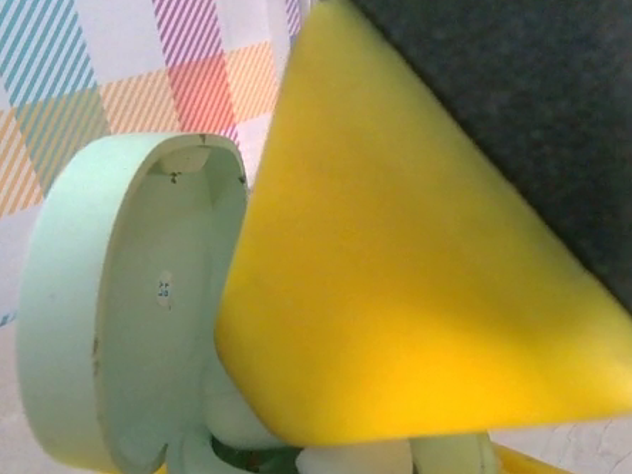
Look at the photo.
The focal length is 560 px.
> Tell me the distance from the viewpoint to the spot at pixel [86, 88].
Approximately 21.8 in
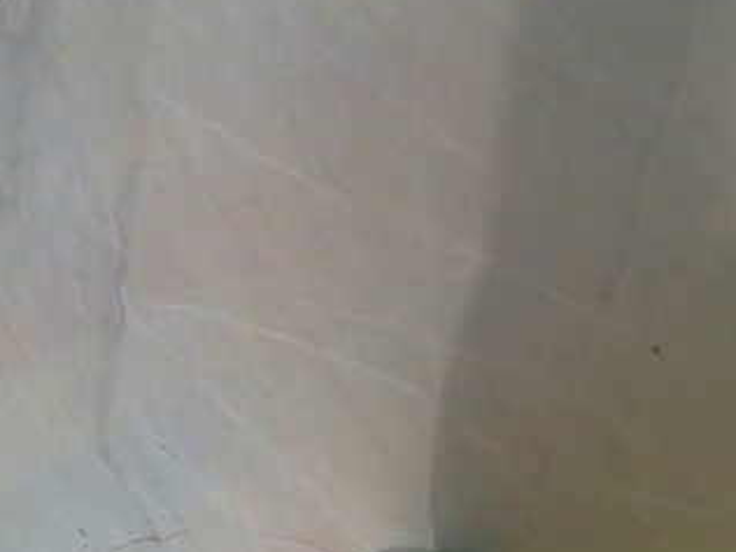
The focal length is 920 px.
> Tell me the distance from the viewpoint to the spot at pixel [317, 175].
Approximately 3.6 in
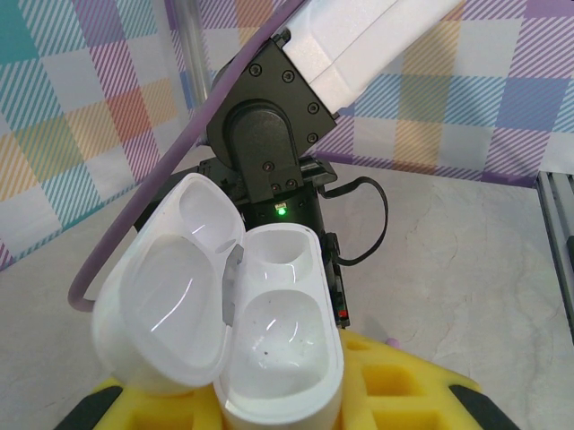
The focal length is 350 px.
> Tell me the distance from the viewpoint to the spot at pixel [506, 177].
Approximately 26.6 in
